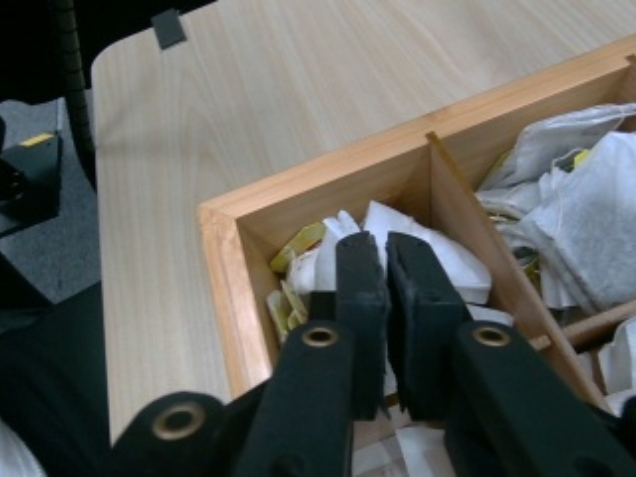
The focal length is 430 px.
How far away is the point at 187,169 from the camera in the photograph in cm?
26.0

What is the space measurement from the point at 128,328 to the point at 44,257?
105.5 centimetres

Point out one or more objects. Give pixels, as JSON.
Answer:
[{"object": "tea bag", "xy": [438, 253]}]

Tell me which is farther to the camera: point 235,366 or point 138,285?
point 138,285

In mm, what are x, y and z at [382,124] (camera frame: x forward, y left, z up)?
(243, -37, 65)

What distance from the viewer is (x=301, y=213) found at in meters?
0.147

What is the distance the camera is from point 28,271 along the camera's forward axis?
1089mm

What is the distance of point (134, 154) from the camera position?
277 mm

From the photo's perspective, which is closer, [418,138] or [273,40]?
[418,138]

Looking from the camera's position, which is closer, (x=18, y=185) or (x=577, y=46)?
(x=577, y=46)

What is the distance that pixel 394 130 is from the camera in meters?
0.141

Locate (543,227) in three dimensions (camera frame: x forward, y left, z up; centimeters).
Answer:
(10.6, -5.7, 0.3)

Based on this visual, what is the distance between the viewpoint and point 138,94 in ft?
1.006

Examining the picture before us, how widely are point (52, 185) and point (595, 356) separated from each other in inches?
52.65

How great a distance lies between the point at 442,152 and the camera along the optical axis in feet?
0.434

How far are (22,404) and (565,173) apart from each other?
0.294 meters

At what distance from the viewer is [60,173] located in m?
1.224

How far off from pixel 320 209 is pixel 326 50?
0.584 feet
